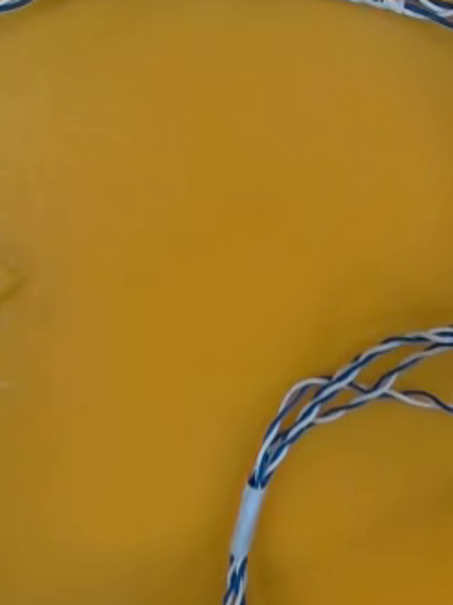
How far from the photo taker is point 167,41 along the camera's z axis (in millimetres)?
152

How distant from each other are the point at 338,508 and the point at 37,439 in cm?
7.6

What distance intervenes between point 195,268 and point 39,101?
49mm

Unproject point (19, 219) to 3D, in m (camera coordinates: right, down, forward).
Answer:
(-0.046, -0.019, 0.162)

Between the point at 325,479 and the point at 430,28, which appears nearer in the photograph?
the point at 430,28

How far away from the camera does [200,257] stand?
164 millimetres

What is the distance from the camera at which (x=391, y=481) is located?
0.179 metres

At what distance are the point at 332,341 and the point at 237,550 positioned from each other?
0.183 feet

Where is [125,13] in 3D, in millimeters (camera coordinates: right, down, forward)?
(-21, -60, 150)

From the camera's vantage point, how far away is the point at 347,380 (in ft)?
0.542

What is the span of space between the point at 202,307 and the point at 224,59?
55 millimetres

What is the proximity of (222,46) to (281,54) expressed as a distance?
0.041 feet

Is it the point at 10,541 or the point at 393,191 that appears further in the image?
the point at 10,541

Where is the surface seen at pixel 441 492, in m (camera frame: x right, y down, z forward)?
(0.054, 0.047, 0.179)

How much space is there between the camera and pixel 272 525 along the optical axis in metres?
0.182

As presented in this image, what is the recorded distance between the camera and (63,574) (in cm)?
18.7

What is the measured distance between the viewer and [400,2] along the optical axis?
0.148m

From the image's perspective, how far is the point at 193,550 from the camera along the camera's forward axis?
18.4 cm

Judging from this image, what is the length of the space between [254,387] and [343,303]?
2.9 cm

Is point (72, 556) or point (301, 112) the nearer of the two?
point (301, 112)

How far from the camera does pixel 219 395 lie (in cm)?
17.3
